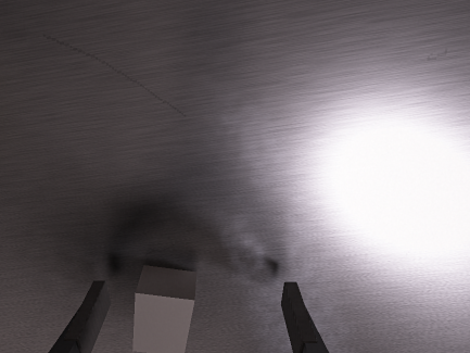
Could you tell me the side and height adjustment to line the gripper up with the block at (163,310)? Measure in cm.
left: 1.4 centimeters / down: 0.2 centimeters
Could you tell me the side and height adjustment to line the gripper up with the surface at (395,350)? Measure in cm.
right: 12.2 centimeters / down: 5.8 centimeters
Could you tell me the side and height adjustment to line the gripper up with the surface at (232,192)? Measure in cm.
right: 1.7 centimeters / up: 5.2 centimeters
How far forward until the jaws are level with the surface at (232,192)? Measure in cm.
about 0.8 centimeters
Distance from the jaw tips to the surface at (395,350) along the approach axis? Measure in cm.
about 1.1 centimeters
